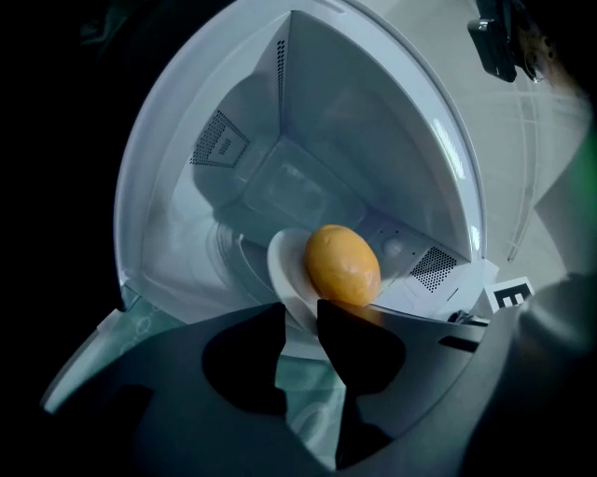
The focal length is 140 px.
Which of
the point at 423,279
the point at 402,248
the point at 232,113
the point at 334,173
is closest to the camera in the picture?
the point at 232,113

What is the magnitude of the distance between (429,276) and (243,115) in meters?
0.313

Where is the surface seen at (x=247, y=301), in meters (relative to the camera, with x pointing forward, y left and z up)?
(0.107, 0.044, -0.055)

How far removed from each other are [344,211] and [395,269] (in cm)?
19.3

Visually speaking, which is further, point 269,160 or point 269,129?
point 269,160

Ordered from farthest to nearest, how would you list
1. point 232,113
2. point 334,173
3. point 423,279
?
point 334,173
point 423,279
point 232,113

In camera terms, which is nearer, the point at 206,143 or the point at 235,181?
the point at 206,143

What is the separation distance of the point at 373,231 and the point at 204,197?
322 mm

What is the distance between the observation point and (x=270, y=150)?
0.262 meters

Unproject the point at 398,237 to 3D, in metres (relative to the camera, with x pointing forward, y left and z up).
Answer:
(0.234, -0.185, -0.004)

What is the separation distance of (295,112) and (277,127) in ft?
0.206

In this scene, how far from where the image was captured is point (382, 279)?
21.8 cm

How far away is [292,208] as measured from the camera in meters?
0.330

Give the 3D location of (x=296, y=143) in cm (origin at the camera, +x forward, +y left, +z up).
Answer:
(26.3, 0.9, 19.0)

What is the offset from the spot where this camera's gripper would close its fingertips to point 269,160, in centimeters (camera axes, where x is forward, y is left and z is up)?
(16.7, 7.5, 21.3)

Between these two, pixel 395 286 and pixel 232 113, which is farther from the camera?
pixel 395 286

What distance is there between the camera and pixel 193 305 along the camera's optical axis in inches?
3.19

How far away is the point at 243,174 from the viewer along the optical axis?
9.98 inches

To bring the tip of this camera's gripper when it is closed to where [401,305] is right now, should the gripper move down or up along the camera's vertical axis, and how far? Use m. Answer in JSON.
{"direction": "down", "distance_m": 0.050}

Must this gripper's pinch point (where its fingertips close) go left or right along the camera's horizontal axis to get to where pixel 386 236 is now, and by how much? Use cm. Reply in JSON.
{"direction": "right", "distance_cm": 16.7}

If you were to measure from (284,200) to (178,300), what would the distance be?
27.9 centimetres

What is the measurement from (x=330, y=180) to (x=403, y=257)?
0.221m

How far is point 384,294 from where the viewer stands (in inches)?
7.85

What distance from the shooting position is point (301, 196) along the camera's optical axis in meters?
0.324

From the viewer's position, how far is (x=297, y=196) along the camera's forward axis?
32.2 centimetres

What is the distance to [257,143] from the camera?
22.2 cm

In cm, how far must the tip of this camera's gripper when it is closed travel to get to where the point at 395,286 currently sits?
16.8
